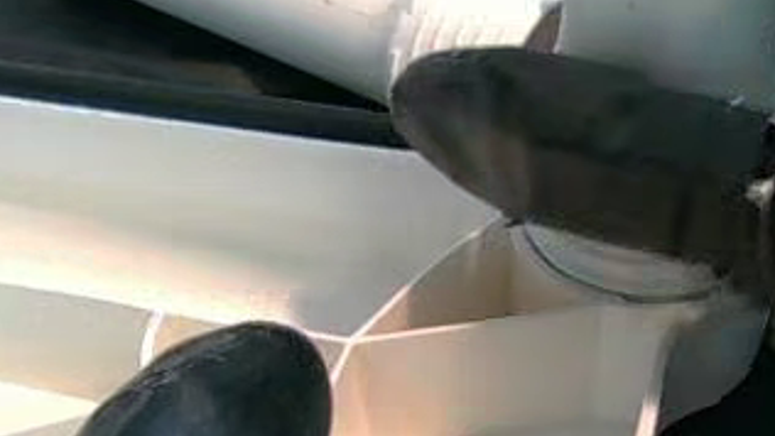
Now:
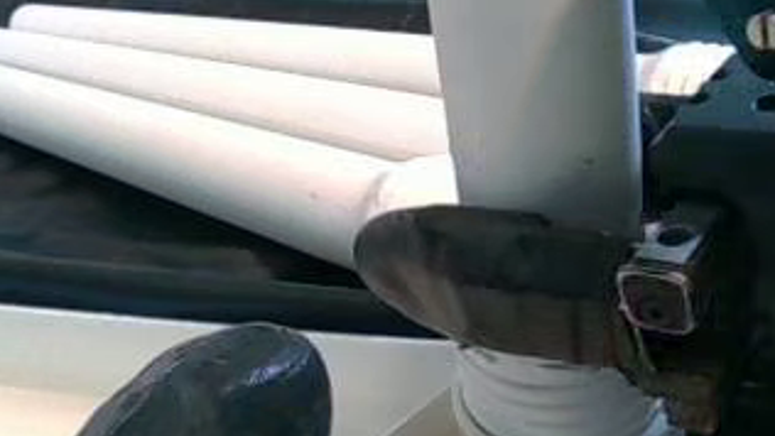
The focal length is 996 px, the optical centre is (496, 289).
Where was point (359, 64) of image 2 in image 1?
out of view
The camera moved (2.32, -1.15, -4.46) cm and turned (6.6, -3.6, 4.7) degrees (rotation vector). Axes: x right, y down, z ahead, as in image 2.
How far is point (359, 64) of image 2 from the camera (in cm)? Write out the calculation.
In image 1: out of view, so can't triangulate
Depth by eye: about 37.0 cm
